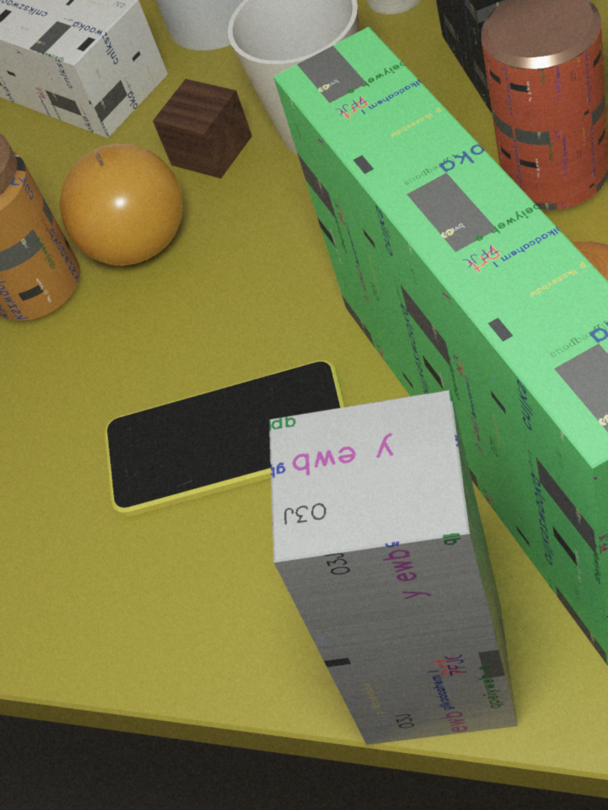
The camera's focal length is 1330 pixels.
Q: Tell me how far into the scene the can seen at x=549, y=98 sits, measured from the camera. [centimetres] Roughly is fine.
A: Approximately 74 centimeters.
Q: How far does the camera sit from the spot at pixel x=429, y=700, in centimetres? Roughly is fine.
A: Approximately 61 centimeters.
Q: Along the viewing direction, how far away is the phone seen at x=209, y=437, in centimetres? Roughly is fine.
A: Approximately 77 centimeters.
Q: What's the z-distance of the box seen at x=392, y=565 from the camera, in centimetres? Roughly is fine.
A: Approximately 50 centimeters.
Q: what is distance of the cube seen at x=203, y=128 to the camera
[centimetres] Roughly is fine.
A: Approximately 87 centimeters.
